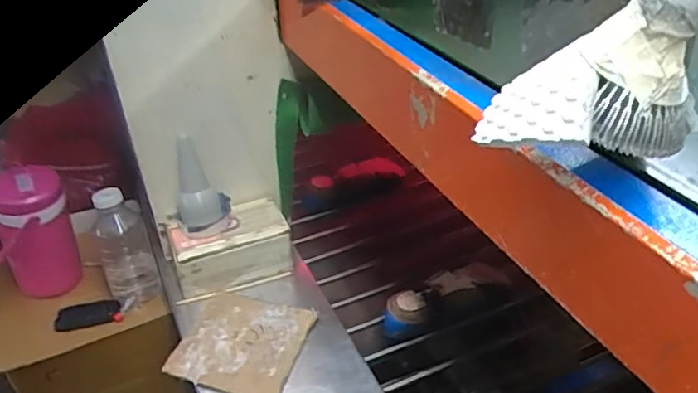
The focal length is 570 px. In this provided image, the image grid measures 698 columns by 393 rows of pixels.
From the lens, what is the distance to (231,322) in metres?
0.899

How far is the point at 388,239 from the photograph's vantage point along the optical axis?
1159mm

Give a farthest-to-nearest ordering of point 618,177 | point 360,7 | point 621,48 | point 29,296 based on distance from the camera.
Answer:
point 29,296 → point 360,7 → point 618,177 → point 621,48

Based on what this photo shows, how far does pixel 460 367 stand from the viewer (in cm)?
95.4

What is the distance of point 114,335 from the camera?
1011 millimetres

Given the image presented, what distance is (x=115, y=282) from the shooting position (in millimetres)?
1058

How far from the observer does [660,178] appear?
384 millimetres

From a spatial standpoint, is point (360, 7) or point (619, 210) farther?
point (360, 7)

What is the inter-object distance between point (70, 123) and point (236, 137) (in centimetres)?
35.2

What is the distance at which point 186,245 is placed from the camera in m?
0.933

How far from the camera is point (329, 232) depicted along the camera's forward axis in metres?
1.182

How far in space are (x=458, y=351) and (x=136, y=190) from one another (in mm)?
681

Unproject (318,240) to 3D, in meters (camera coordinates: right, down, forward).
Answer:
(-0.063, 0.090, 1.174)

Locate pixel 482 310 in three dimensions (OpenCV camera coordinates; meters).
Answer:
(0.230, 0.196, 0.979)

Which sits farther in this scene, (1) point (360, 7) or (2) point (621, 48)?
(1) point (360, 7)

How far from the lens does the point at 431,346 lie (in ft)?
3.109

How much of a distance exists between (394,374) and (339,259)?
0.275 metres

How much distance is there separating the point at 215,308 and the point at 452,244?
487mm

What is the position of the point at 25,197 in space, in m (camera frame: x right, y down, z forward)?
(-0.558, 0.002, 0.974)

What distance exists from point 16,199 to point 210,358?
44.9cm

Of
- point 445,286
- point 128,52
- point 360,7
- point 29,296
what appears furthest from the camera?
point 29,296

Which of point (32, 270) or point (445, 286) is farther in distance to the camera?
point (32, 270)

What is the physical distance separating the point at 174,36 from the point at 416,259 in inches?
24.58
